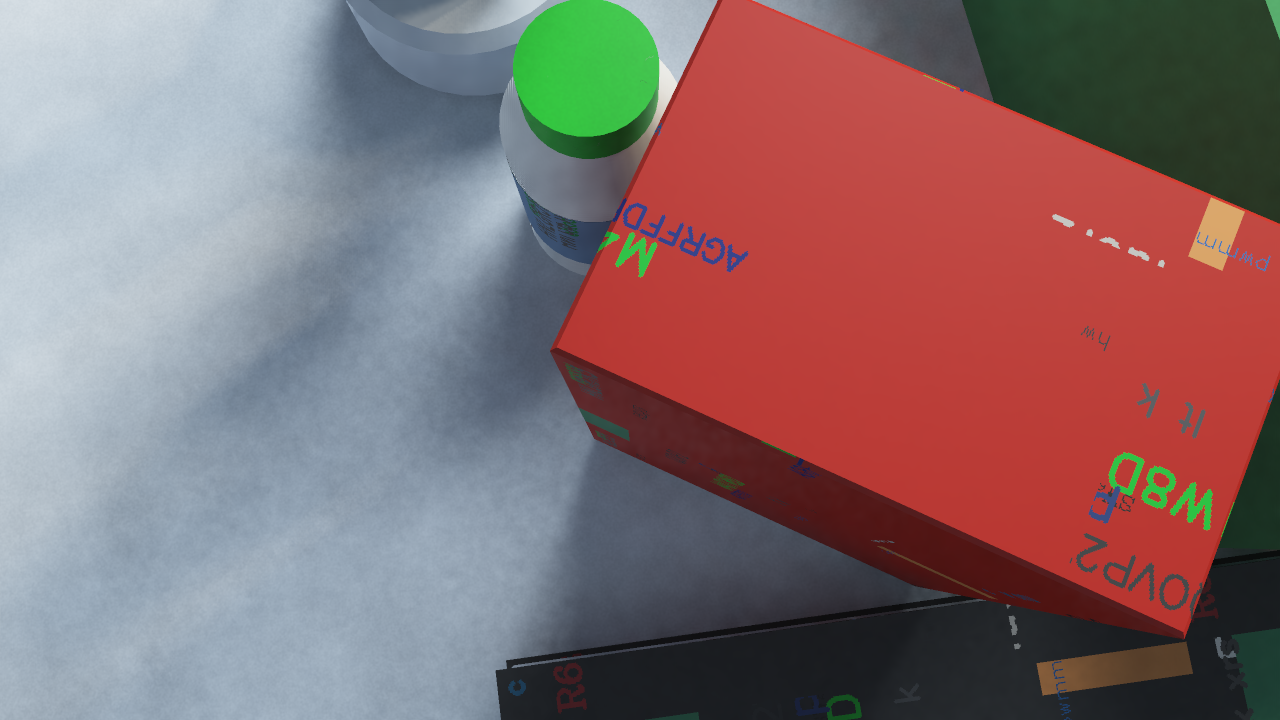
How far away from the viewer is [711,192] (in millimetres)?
156

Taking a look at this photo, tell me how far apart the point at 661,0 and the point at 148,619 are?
22.9cm

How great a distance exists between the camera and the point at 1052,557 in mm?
148

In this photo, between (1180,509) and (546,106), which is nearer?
(1180,509)

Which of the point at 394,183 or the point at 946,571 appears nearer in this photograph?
the point at 946,571

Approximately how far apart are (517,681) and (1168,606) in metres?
0.165

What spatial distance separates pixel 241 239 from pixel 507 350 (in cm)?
8.4

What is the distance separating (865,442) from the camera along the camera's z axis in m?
0.150

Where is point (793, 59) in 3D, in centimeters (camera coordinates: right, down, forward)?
(2.3, -4.5, 15.9)

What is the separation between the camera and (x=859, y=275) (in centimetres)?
15.4

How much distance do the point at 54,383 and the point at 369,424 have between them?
0.090 metres

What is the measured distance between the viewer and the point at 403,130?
0.313 metres

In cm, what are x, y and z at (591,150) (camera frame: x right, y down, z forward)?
(-1.0, -4.4, 22.3)

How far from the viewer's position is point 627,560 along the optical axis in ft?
0.962

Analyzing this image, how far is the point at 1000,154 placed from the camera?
0.157 metres

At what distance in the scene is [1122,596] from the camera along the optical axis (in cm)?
14.7

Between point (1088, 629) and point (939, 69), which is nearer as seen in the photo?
point (1088, 629)
